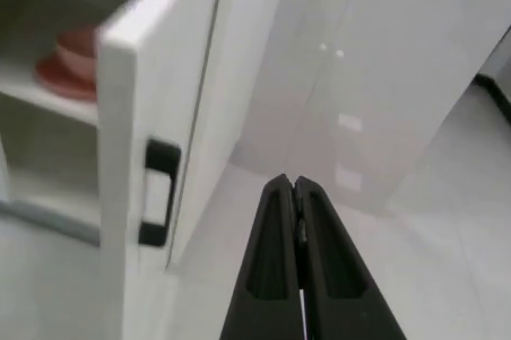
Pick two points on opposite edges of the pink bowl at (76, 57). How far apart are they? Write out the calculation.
Actual size ≈ 9.6 cm
Opposite edges: (76, 29), (76, 76)
Size in pixels = 76 - 29 = 47 px
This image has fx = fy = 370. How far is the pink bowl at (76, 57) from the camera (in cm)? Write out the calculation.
Distance from the camera = focal length × actual size / size in pixels = 370 × 9.6 / 47 = 75.6 cm
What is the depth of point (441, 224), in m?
1.335
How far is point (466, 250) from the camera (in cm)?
127.2
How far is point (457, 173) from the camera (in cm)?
159.1
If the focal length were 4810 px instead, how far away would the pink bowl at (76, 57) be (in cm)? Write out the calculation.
Distance from the camera = focal length × actual size / size in pixels = 4810 × 9.6 / 47 = 982.5 cm
